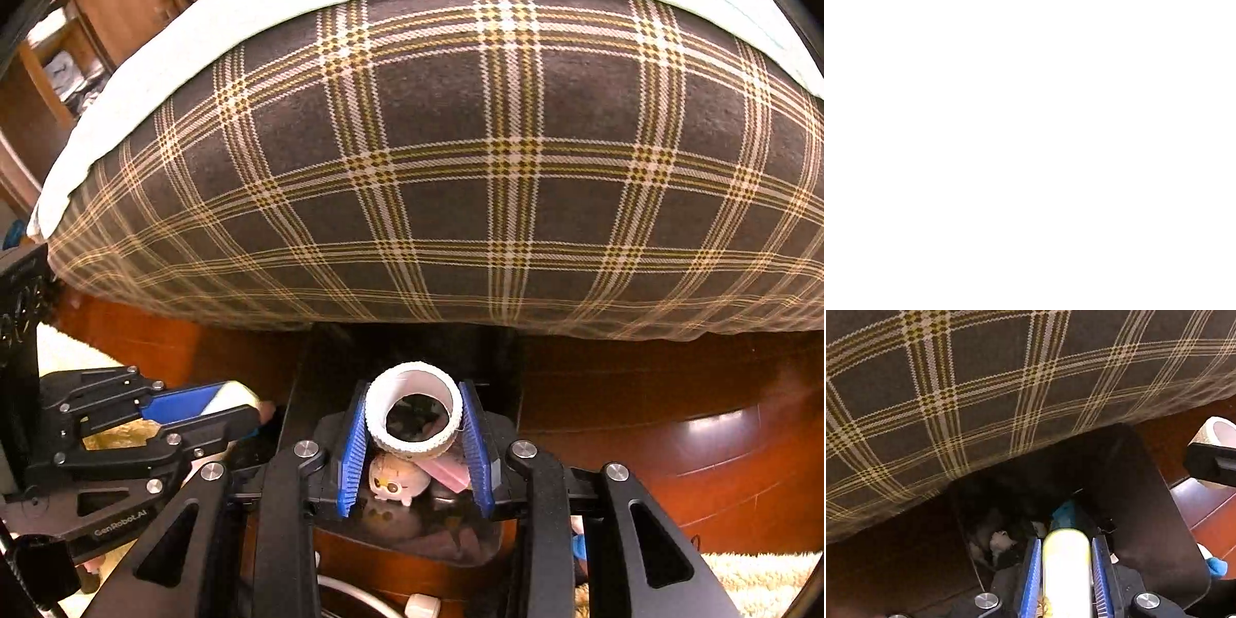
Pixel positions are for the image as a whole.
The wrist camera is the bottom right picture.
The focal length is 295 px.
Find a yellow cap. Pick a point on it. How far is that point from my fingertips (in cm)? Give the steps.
Where the fingertips would meet: at (1067, 547), depth ≈ 13.1 cm
Yellow cap: at (1067, 544), depth ≈ 10.8 cm
Forward = object depth - fingertip depth = 10.8 - 13.1 = -2.3 cm
Right of the fingertips ≈ 0.0 cm
Down from the fingertips ≈ -0.7 cm
Distance = √(forward² + right² + down²) = √((-2.3)² + 0.0² + (-0.7)²) = 2.4 cm
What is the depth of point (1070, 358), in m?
0.11
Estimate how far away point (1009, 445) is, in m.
0.16
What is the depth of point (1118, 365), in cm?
12.7
